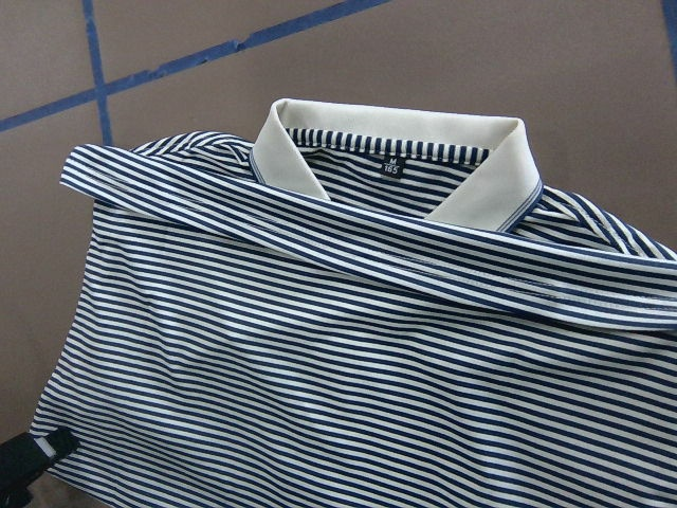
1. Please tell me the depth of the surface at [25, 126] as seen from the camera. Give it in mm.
413 mm.
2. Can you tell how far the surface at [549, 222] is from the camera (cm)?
25.6 cm.
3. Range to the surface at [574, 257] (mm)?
236 mm.
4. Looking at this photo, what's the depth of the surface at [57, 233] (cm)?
40.3 cm.
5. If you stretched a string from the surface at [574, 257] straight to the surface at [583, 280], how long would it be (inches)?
0.5 in.
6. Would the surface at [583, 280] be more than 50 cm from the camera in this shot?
Nope.
